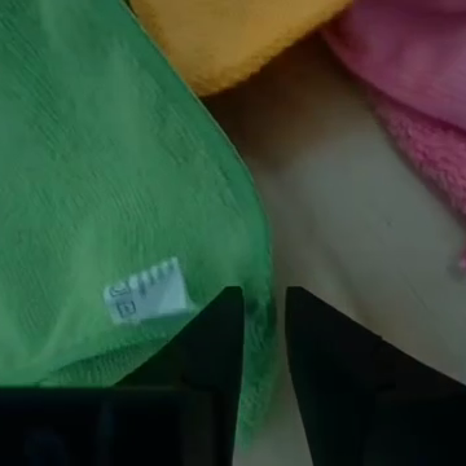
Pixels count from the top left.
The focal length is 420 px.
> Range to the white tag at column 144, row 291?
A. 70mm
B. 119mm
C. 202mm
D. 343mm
B.
